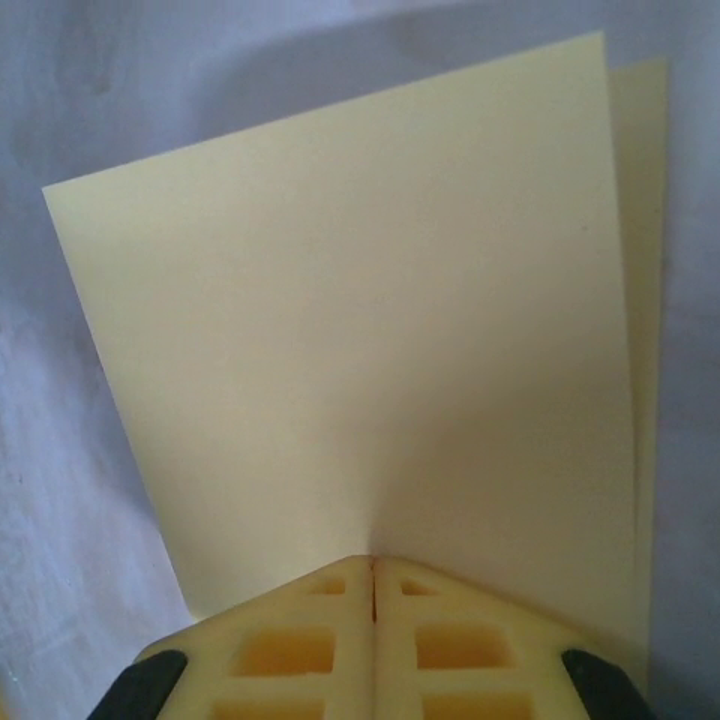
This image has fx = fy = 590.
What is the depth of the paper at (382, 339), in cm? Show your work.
True size ≈ 6.4 cm
Opposite edges: (321, 109), (444, 568)
Size in the image = √((444 − 321)² + (568 − 109)²) = 475 px
Distance = focal length × true size / size in the image = 590 × 6.4 / 475 = 7.9 cm
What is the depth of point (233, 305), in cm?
9.7
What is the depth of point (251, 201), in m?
0.09
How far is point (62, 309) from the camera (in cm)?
18.9
